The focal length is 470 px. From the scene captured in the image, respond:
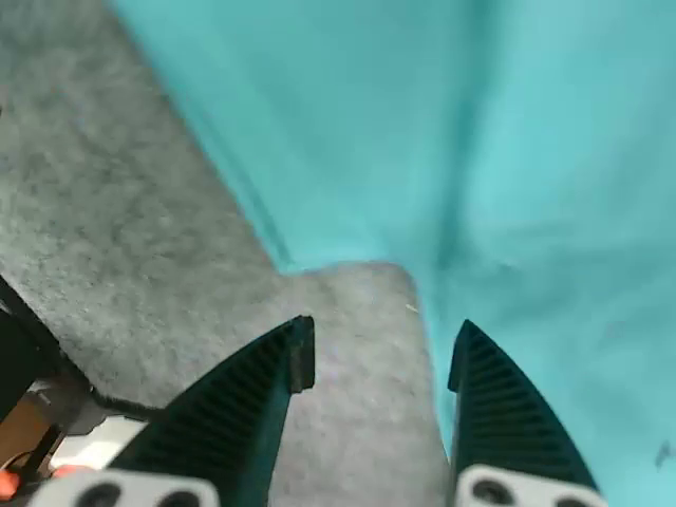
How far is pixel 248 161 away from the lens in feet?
0.501

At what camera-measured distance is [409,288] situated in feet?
0.576

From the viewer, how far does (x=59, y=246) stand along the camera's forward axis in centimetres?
18.1

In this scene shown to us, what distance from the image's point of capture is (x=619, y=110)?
13.2cm

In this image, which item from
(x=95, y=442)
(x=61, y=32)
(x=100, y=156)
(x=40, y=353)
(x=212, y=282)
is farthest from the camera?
(x=95, y=442)

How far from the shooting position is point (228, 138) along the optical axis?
0.149 metres

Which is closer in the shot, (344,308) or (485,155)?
(485,155)

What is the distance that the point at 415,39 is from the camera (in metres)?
0.127

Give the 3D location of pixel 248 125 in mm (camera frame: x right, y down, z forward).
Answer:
(-30, -39, 146)

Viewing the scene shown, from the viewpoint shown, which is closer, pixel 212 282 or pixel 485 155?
pixel 485 155

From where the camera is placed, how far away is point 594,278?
0.165 m

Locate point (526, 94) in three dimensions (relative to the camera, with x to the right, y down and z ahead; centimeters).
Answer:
(4.9, -4.4, 13.2)

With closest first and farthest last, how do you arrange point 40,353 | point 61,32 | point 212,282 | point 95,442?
point 61,32, point 212,282, point 40,353, point 95,442

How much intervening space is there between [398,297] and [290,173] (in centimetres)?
6.2

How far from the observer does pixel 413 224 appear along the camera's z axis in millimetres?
160

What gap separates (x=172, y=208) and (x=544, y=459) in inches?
5.38

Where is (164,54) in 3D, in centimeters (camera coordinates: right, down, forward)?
(-5.2, -5.7, 13.6)

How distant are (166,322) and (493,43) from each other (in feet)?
0.524

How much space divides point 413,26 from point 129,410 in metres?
0.217

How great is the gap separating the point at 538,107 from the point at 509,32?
0.022 metres

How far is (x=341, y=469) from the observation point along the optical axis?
0.818 feet

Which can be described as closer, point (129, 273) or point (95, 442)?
point (129, 273)

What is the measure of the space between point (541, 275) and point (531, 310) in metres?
0.016
